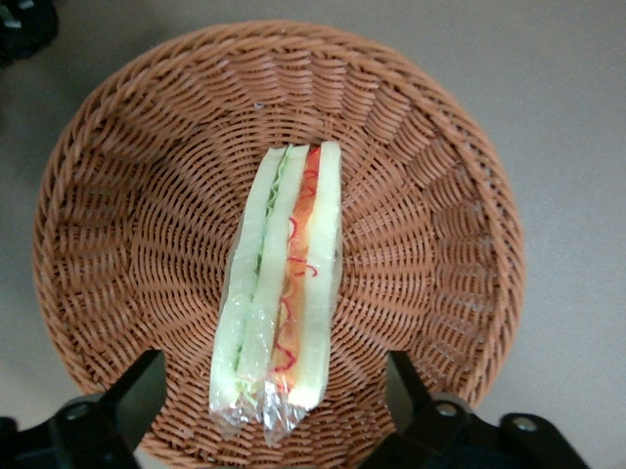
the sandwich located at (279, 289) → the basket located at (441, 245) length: 128 millimeters
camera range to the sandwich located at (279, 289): 175 millimeters
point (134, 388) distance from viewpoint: 120 millimeters
